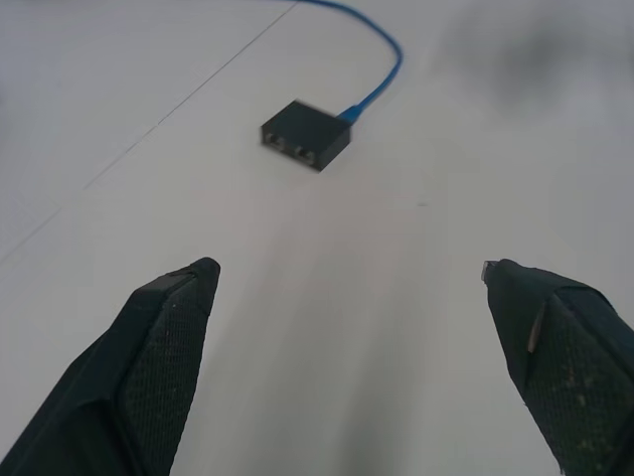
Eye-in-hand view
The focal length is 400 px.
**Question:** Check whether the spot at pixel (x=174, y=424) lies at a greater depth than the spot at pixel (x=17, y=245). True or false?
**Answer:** false

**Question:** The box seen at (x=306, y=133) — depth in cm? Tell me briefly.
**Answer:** Its depth is about 29.0 cm.

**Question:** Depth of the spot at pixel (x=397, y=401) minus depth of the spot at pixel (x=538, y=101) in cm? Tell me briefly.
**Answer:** Depth difference is -15.5 cm.

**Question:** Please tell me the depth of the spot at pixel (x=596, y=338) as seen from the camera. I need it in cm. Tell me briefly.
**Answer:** Estimated at 6.2 cm.

